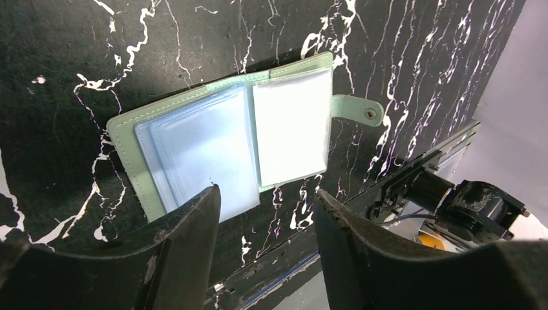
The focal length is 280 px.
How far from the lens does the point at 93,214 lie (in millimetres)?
158

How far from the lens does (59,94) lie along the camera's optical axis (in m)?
0.123

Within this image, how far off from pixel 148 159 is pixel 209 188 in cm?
4.5

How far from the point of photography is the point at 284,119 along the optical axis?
8.09 inches

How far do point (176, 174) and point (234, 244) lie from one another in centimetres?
11.4

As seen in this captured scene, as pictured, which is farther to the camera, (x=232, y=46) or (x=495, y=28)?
(x=495, y=28)

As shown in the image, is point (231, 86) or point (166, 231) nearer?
point (166, 231)

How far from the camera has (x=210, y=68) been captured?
16.4cm

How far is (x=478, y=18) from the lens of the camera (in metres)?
0.382

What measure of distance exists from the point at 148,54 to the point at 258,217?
171 mm

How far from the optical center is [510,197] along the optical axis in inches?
15.72

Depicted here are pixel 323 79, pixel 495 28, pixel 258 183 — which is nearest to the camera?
pixel 323 79

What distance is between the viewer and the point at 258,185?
0.749 ft

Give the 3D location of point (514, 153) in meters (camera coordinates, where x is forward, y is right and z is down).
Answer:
(0.605, 0.539, -0.010)

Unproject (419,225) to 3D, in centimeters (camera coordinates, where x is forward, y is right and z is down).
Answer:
(62.5, 33.9, 15.3)

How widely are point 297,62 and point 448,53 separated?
0.295 metres

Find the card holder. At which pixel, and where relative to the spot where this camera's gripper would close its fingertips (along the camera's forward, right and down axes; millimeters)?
[194, 142], offset (18, -43, -27)

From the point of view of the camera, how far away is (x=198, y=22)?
0.147m
